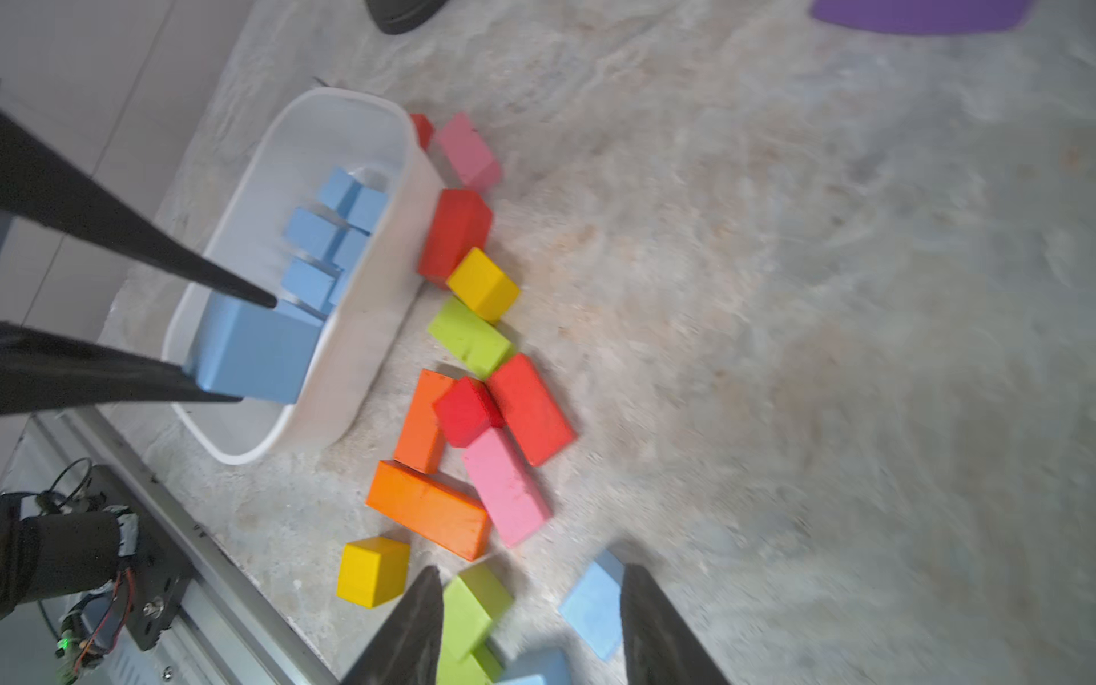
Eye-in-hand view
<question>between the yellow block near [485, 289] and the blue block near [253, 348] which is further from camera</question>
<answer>the yellow block</answer>
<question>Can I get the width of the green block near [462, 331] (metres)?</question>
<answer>approx. 0.030 m</answer>
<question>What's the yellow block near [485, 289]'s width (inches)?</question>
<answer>approx. 1.6 in</answer>
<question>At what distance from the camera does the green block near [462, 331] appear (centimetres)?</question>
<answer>approx. 25.9 cm</answer>
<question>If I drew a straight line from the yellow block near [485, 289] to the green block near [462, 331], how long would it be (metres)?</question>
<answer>approx. 0.034 m</answer>
